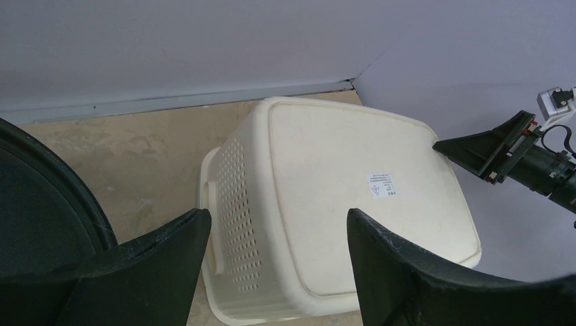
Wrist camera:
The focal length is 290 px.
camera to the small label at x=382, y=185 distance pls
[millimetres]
363
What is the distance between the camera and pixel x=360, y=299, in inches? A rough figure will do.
5
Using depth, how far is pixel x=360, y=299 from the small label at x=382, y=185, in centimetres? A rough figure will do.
26
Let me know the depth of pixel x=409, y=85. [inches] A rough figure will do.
27
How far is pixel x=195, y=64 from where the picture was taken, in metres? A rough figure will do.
0.45
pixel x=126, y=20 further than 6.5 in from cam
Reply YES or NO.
YES
